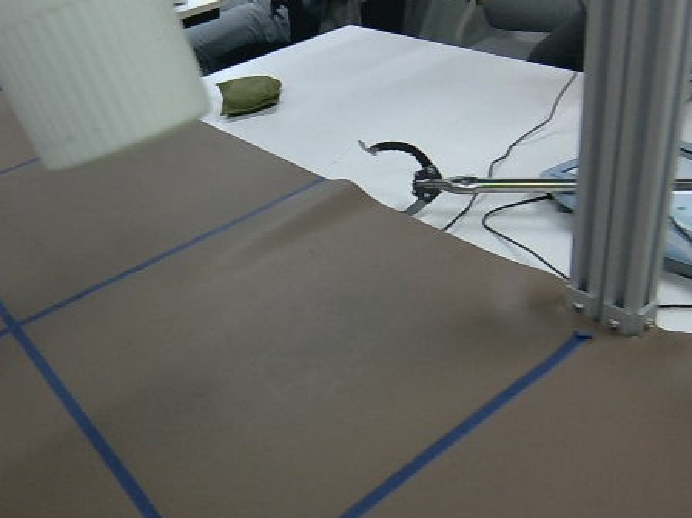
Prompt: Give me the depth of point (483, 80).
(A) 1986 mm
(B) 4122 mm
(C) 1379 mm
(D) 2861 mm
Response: C

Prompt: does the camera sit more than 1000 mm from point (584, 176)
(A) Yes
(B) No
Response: B

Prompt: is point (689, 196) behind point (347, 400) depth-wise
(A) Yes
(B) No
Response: A

